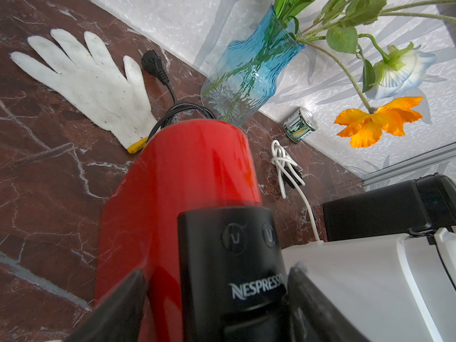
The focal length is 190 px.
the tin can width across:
9 cm
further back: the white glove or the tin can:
the tin can
